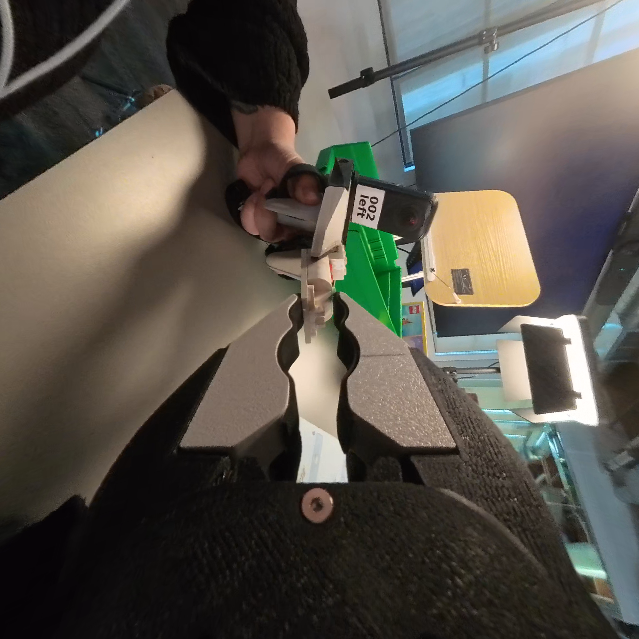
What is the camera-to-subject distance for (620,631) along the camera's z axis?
3250 mm

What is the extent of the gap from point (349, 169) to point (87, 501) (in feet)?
0.83

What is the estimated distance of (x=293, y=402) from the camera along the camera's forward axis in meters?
0.07

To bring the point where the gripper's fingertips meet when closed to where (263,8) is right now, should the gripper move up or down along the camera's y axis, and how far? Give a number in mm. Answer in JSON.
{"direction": "up", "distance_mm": 243}

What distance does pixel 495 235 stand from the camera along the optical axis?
0.65 meters

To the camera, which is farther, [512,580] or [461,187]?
[461,187]

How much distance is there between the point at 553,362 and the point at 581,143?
1.31 m

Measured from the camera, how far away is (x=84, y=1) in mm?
135

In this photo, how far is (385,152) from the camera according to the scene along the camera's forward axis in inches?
105.19

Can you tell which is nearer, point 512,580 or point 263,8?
point 512,580

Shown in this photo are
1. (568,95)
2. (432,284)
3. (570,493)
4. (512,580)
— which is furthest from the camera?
(570,493)

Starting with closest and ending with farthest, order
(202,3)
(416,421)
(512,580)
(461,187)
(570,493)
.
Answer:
(512,580)
(416,421)
(202,3)
(461,187)
(570,493)

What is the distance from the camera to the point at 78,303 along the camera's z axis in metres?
0.14

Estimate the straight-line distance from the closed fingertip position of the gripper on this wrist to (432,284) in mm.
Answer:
541

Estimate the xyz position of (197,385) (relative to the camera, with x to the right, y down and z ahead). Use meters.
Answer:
(-0.037, 0.020, 0.080)

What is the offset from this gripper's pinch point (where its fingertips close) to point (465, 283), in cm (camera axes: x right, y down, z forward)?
(33.4, -6.8, 45.8)

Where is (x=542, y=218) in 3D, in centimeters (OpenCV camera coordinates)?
(122.6, -55.2, 147.1)

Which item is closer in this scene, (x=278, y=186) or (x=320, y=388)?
(x=278, y=186)

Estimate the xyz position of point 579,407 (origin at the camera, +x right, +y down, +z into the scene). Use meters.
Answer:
(0.486, 0.165, 0.502)

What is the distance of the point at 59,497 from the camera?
12.9 cm

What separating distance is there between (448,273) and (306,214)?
21.57 inches

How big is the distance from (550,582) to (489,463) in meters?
0.02

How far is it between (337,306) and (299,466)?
0.22 meters

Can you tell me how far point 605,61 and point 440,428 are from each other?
1726 mm

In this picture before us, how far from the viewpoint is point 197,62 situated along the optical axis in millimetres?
218

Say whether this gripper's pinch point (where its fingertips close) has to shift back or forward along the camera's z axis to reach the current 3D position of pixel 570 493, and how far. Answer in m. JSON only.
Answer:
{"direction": "forward", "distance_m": 4.061}

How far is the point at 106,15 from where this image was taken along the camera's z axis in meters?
0.15
